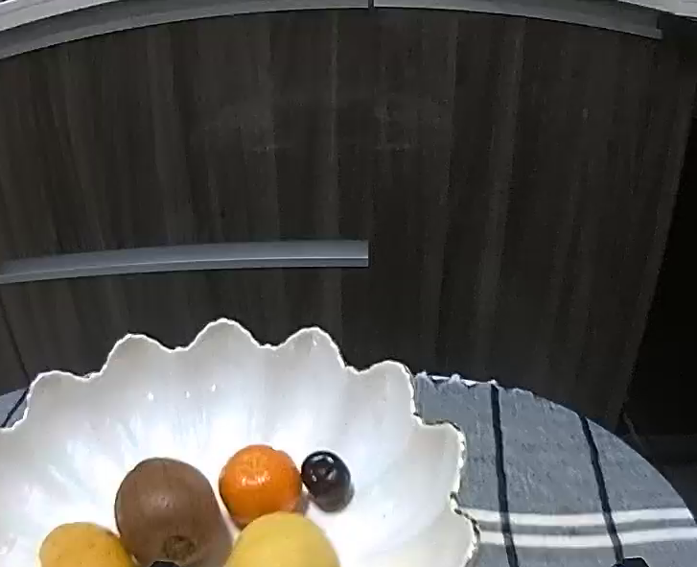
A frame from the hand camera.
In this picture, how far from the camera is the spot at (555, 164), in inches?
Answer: 28.3
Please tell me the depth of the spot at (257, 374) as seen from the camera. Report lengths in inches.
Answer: 14.4
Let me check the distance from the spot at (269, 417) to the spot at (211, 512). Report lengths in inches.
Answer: 3.7
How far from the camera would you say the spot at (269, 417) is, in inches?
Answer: 14.1
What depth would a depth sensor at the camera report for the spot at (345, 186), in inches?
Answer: 29.6
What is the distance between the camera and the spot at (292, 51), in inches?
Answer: 26.6
